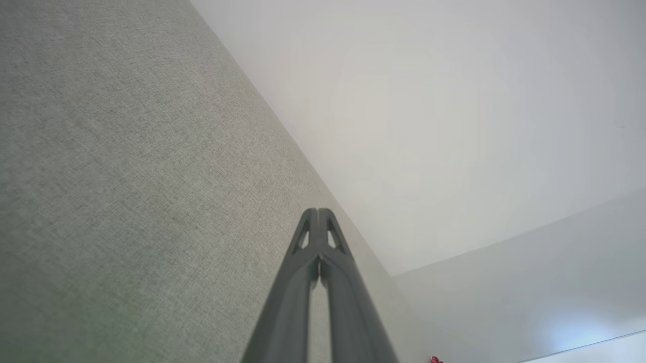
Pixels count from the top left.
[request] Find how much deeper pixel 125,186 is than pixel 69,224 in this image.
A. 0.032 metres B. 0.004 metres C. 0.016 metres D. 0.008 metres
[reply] A.
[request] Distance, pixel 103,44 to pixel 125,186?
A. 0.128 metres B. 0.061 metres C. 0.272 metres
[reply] A.
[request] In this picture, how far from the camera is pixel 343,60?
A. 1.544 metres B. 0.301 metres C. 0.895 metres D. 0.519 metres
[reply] D.
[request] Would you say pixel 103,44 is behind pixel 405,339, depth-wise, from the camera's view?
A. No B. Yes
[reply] A.
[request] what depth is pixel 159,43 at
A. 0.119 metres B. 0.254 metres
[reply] B.
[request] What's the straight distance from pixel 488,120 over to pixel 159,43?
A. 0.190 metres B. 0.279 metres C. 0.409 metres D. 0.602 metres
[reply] D.
